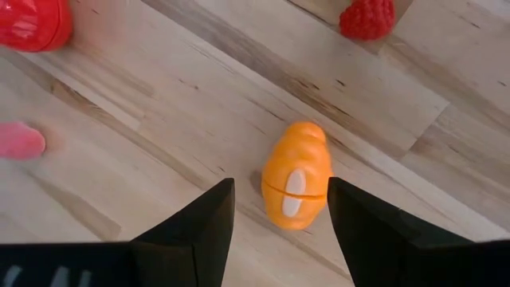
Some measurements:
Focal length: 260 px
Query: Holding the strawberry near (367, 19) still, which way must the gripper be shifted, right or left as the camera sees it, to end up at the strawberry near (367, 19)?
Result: right
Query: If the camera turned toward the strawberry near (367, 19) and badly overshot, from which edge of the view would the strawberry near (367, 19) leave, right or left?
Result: left
